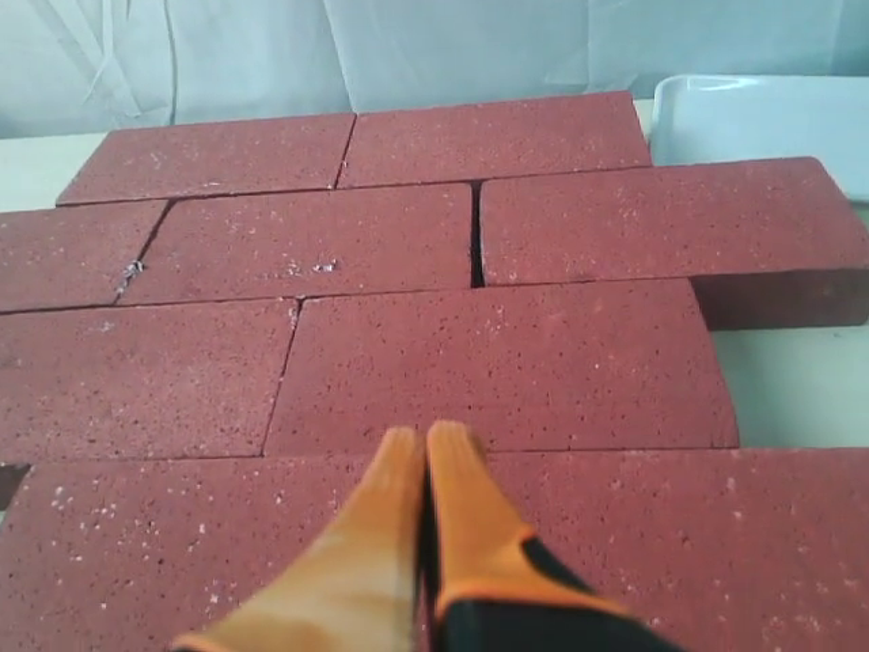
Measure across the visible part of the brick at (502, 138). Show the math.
Physical span ≈ 23.4 cm
Edges: (348, 151), (640, 128)
Apparent span = √((640 − 348)² + (151 − 128)²) = 293 px
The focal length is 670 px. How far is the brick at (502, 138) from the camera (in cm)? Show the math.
Depth = focal length × physical span / apparent span = 670 × 23.4 / 293 = 53.5 cm
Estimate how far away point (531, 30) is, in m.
0.642
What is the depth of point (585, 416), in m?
0.339
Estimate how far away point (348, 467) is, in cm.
33.2
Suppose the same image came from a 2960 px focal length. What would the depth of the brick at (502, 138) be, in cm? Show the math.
Depth = focal length × physical span / apparent span = 2960 × 23.4 / 293 = 236.4 cm
